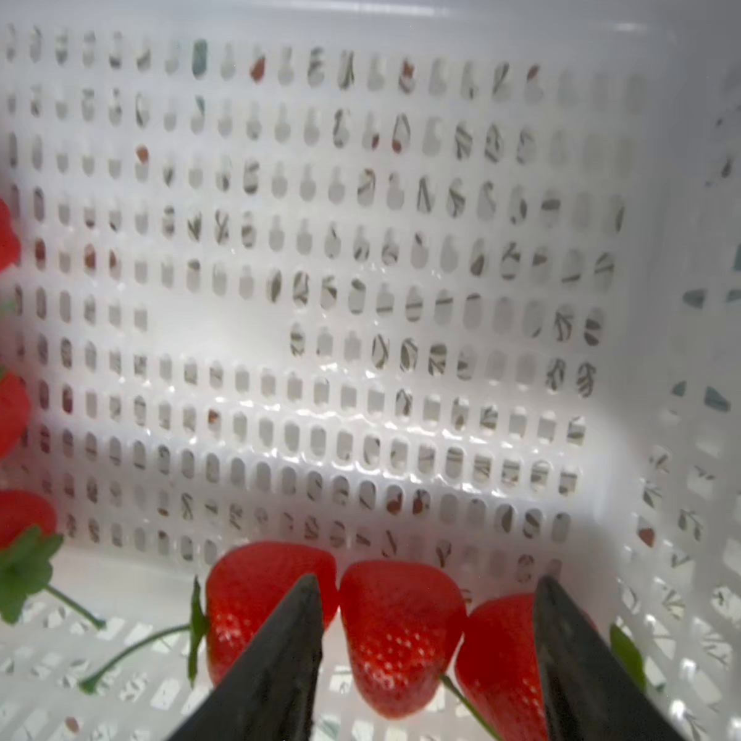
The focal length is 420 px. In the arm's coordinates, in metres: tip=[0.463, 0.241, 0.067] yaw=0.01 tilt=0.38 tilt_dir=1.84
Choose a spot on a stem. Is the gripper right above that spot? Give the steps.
Stem: pixel (447, 680)
Going straight down, the gripper lands at: (449, 503)
Gap right in the image ~ 0.002 m
Gap up in the image ~ -0.043 m
Image right, in the arm's axes = (cos(yaw), sin(yaw)) = (cos(0.01), sin(0.01)) = (1.000, 0.010)
Image up, in the arm's axes = (-sin(yaw), cos(yaw)) = (-0.010, 1.000)
Move = gap right * image right + gap up * image up = 0.002 * (1.000, 0.010) + (-0.043) * (-0.010, 1.000) = (0.002, -0.043) m
Goal = tip + move = (0.463, 0.241) + (0.002, -0.043) = (0.465, 0.198) m
Distance to move = sqrt(0.002**2 + (-0.043)**2) = 0.043 m
Lined up (within 0.02 m)? 0.043 >= 0.02, so no
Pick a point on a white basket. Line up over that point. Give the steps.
White basket: pixel (587, 299)
Going straight down, the gripper lands at: (449, 503)
Gap right in the image ~ 0.044 m
Gap up in the image ~ 0.066 m
Image right, in the arm's axes = (cos(yaw), sin(yaw)) = (cos(0.01), sin(0.01)) = (1.000, 0.010)
Image up, in the arm's axes = (-sin(yaw), cos(yaw)) = (-0.010, 1.000)
Move = gap right * image right + gap up * image up = 0.044 * (1.000, 0.010) + 0.066 * (-0.010, 1.000) = (0.043, 0.066) m
Goal = tip + move = (0.463, 0.241) + (0.043, 0.066) = (0.506, 0.307) m
Distance to move = sqrt(0.043**2 + 0.066**2) = 0.079 m
Lined up already (within 0.02 m)? 0.079 >= 0.02, so no
